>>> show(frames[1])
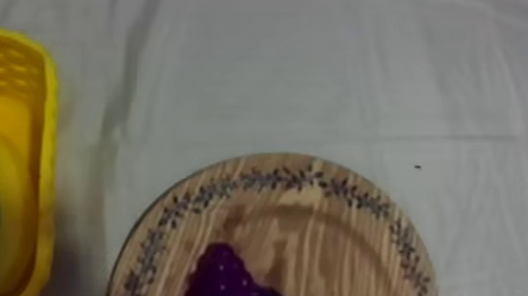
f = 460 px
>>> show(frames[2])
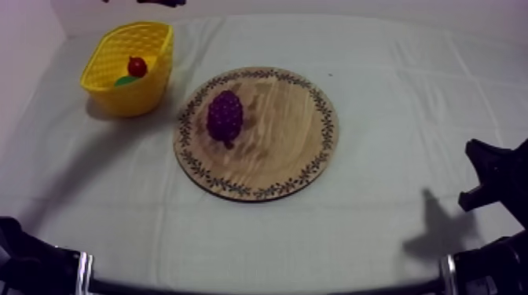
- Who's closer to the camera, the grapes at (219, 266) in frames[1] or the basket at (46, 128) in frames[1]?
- the basket
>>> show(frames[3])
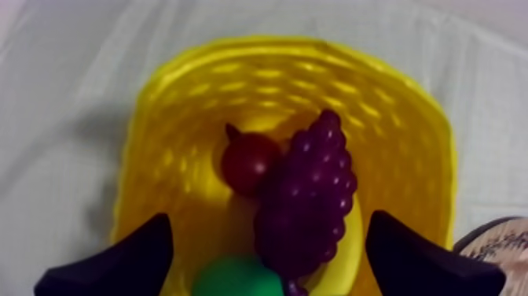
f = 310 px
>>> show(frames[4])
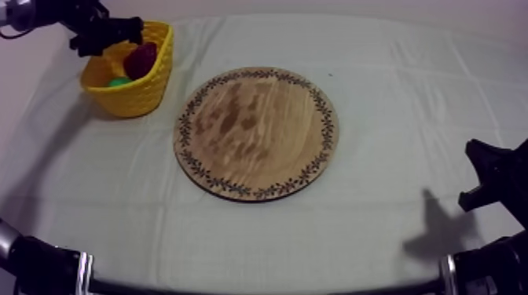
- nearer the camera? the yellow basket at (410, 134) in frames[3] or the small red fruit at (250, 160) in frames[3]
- the yellow basket
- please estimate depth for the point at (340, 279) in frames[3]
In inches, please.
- approximately 9 in
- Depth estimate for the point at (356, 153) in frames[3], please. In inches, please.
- approximately 10 in
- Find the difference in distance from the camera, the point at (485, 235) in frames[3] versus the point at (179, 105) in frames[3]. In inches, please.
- approximately 2 in
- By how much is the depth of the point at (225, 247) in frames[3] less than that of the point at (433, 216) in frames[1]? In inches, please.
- 9 in
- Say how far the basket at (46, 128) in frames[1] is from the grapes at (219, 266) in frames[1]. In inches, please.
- approximately 8 in
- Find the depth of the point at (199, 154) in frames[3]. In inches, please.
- approximately 10 in
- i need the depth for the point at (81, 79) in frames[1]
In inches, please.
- approximately 17 in
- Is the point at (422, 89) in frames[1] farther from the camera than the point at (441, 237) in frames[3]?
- yep
